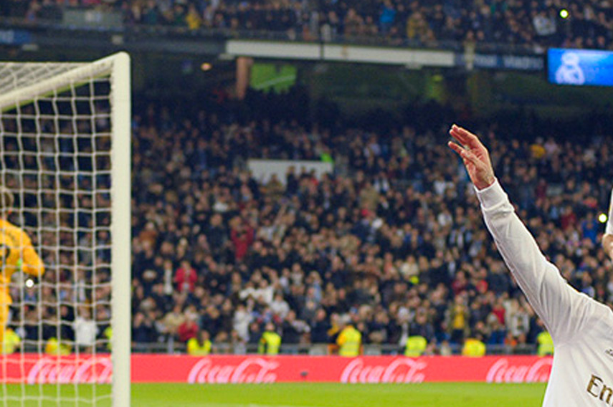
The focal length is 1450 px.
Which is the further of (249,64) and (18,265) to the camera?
(249,64)

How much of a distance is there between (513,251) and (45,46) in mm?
27619

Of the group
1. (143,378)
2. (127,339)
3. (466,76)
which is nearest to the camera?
(127,339)

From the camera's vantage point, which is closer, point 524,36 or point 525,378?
point 525,378

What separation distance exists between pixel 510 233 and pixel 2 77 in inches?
327

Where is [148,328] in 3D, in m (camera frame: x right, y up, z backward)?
(-3.12, -2.49, -29.21)

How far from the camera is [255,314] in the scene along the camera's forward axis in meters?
29.9

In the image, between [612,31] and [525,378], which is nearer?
[525,378]

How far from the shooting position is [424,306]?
31.1 metres

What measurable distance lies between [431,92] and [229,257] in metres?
8.65

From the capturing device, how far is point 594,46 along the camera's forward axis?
35525mm

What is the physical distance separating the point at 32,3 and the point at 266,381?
11002 mm

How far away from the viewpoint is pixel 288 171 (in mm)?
34046

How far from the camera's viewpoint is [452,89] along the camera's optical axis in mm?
37543

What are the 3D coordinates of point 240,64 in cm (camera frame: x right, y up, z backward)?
(-160, 340, -3568)

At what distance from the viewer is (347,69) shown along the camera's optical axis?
1432 inches

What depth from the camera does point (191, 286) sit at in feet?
98.6

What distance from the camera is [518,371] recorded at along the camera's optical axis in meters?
27.6

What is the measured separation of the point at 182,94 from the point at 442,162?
6567mm

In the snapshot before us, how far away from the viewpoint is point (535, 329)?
32.5 m

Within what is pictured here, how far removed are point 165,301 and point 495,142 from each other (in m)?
10.8

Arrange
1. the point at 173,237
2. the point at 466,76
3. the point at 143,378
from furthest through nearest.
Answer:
the point at 466,76
the point at 173,237
the point at 143,378

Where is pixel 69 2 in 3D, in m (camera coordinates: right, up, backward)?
(-5.26, 4.47, -32.84)
